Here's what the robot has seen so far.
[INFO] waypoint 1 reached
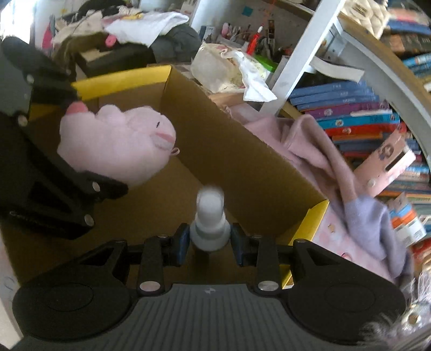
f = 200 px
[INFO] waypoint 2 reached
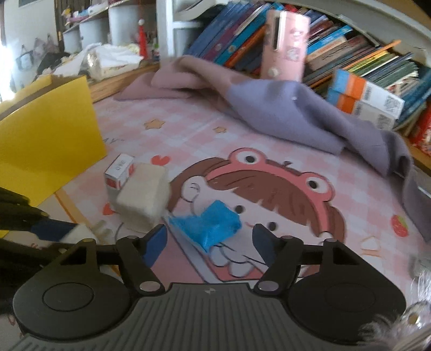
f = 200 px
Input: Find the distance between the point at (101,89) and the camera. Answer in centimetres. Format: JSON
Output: {"value_cm": 41.3}
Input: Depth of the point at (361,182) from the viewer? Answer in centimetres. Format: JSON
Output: {"value_cm": 22.5}
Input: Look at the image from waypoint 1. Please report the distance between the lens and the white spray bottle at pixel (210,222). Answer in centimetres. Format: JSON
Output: {"value_cm": 11.5}
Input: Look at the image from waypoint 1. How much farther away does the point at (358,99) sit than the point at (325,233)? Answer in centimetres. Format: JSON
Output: {"value_cm": 5.4}
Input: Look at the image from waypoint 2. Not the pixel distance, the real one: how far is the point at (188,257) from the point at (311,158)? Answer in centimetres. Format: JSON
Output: {"value_cm": 21.4}
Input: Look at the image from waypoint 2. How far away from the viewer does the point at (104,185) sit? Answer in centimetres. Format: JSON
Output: {"value_cm": 21.9}
